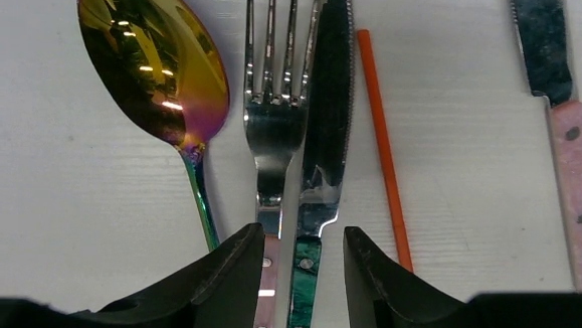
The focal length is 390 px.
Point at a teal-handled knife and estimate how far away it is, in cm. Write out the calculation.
Location: (334, 71)
Edge pixels: (303, 167), (343, 171)
Size in the image = √((343 - 303)² + (171 - 167)²) = 40 px
Actual size ≈ 1.6 cm
Distance = focal length × actual size / size in the image = 390 × 1.6 / 40 = 15.6 cm
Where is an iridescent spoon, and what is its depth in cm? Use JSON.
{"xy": [153, 51], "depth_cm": 11.4}
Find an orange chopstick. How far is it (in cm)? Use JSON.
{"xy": [363, 33], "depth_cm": 13.7}
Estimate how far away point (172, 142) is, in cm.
14.5
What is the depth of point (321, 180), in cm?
16.4
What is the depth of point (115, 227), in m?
0.173
